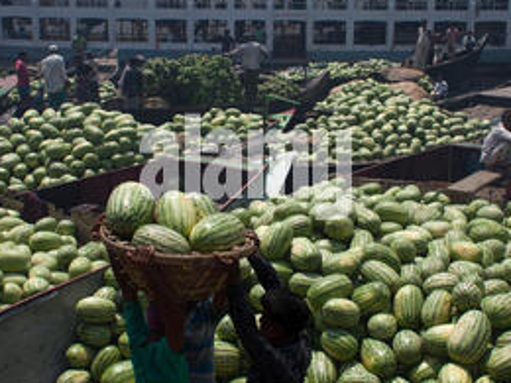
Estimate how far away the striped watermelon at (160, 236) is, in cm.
328.3
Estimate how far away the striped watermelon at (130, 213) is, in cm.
362.4
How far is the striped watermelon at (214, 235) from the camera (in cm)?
342.4
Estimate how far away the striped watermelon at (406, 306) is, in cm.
489.8
